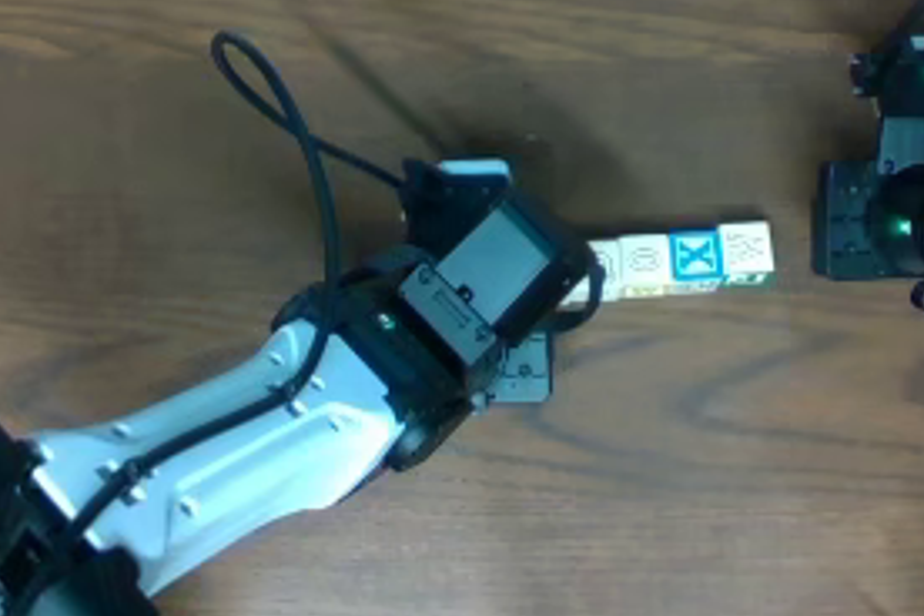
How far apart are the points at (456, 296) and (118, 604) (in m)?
0.27
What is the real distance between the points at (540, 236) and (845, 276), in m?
0.22
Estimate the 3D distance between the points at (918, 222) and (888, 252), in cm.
4.1
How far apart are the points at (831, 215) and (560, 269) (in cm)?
18.8
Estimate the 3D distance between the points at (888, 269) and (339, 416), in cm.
36.0
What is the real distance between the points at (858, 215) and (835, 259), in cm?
2.6
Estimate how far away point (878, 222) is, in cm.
80.1
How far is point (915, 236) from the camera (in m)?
0.77
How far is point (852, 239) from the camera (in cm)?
81.1
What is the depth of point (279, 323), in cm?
65.9
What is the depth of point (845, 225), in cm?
81.0
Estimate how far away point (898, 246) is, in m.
0.79
